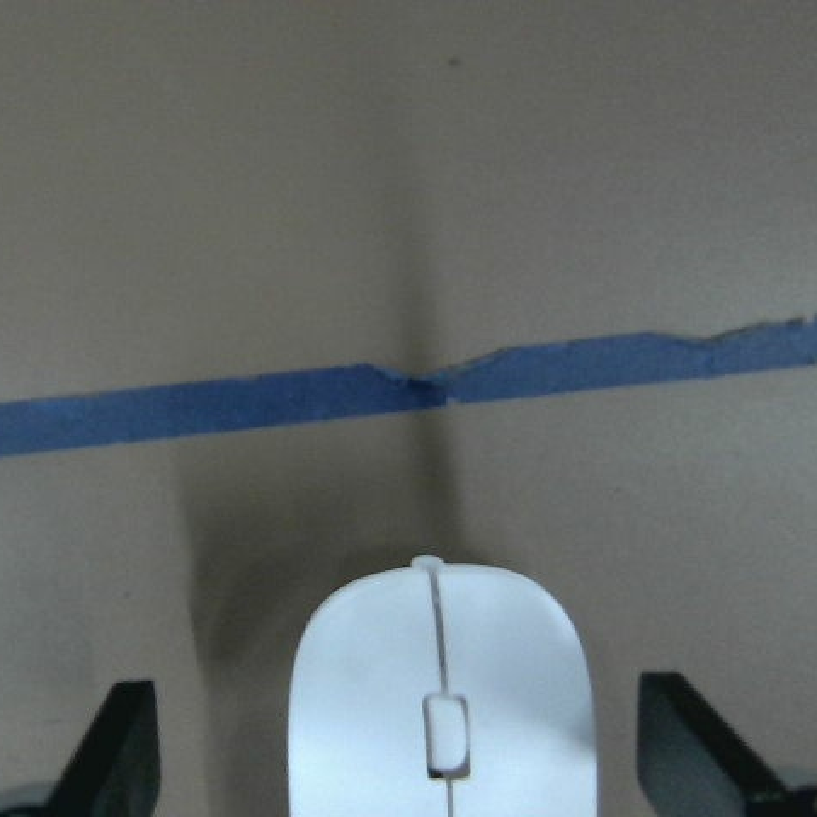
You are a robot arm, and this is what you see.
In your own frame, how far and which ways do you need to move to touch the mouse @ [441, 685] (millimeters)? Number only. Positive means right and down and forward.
(8, -10, -17)
